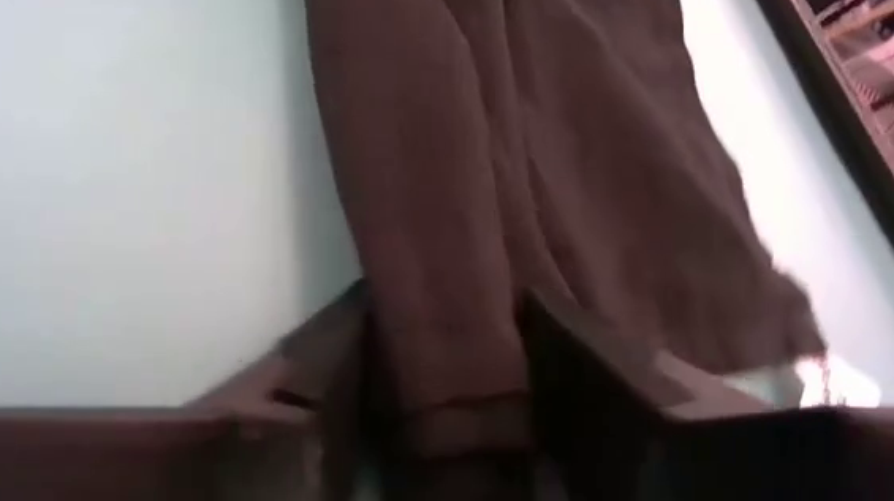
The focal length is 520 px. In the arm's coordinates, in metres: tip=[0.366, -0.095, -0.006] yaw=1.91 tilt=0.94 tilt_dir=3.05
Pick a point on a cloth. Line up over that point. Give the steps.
Cloth: pixel (537, 171)
Going straight down, the gripper lands at: (446, 306)
Offset right in the picture ≈ 0.023 m
Offset up in the picture ≈ 0.036 m
Picture right, in the arm's axes = (cos(yaw), sin(yaw)) = (cos(1.91), sin(1.91)) = (-0.333, 0.943)
Picture up, in the arm's axes = (-sin(yaw), cos(yaw)) = (-0.943, -0.333)
Move = offset right * picture right + offset up * picture up = 0.023 * (-0.333, 0.943) + 0.036 * (-0.943, -0.333) = (-0.042, 0.010) m
Target = tip + move = (0.366, -0.095) + (-0.042, 0.010) = (0.324, -0.085) m
Distance to move = sqrt((-0.042)^2 + 0.010^2) = 0.043 m
Lined up before the move (within 0.02 m)? 0.043 >= 0.02, so no
